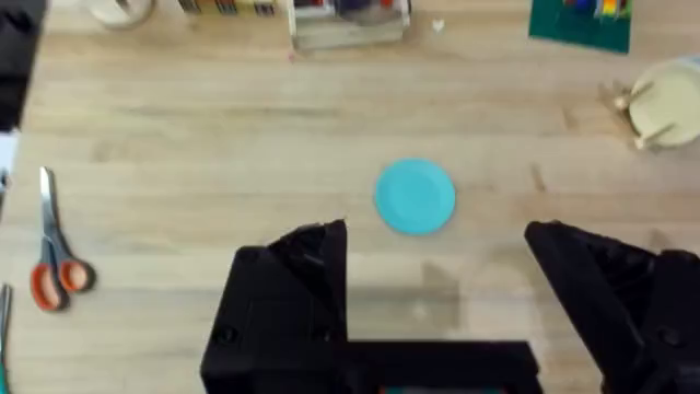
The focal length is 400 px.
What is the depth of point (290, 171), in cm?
59.0
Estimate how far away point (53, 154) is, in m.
0.596
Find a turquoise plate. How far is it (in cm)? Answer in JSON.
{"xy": [415, 197], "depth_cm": 57.7}
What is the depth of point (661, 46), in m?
0.646
